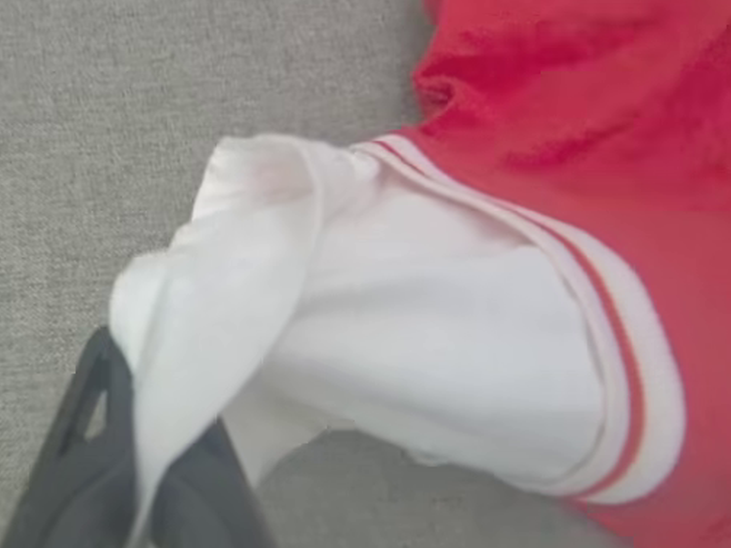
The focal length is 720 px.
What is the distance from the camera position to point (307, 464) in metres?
0.175

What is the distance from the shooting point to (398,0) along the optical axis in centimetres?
24.5

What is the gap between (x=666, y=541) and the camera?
19.7 centimetres

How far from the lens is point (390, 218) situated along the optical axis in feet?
0.507

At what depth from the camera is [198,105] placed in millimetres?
205

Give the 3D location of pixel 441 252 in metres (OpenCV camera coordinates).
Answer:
(0.014, -0.004, 0.152)

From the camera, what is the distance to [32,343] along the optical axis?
0.533ft

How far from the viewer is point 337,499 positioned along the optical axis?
0.175 metres

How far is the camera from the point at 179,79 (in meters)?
0.207

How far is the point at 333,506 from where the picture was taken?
174mm

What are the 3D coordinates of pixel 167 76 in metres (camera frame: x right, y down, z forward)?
(-0.058, -0.060, 0.207)

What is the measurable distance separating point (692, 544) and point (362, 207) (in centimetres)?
12.2

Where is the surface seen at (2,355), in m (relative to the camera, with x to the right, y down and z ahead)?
(-0.088, 0.020, 0.159)
